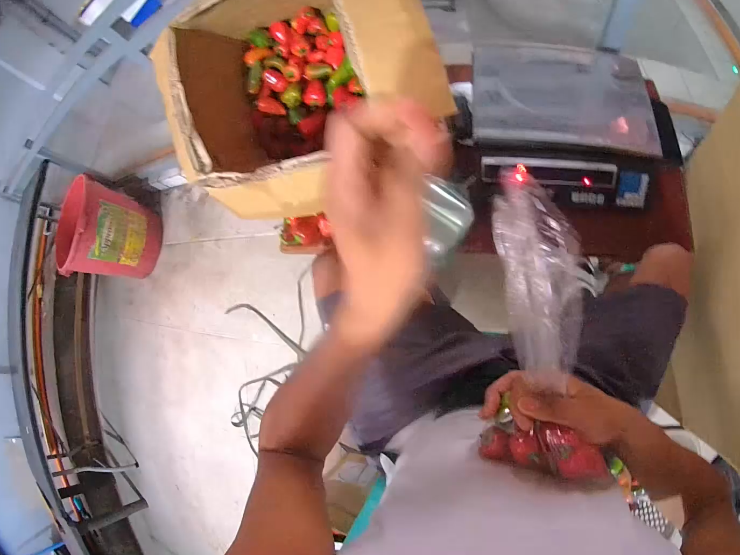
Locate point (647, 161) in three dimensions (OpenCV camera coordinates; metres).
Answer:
(0.464, -0.201, 0.390)

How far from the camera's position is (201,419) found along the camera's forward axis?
1309mm

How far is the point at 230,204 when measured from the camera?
18.78 inches

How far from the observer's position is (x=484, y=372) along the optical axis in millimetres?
456

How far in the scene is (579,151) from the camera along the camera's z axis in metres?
0.43

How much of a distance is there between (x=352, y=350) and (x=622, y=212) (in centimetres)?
55.7

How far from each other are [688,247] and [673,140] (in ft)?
0.77

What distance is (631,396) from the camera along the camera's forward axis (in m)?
0.34

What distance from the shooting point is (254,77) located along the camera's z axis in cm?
58.9

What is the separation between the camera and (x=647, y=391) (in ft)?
1.09

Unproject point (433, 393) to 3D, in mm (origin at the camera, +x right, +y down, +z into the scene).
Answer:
(90, 174, 467)

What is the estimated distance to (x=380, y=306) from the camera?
0.679 feet

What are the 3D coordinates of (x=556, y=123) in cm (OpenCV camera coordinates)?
(29.1, -25.1, 42.9)

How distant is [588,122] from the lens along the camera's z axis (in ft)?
1.33

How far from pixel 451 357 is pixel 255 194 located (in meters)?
0.37
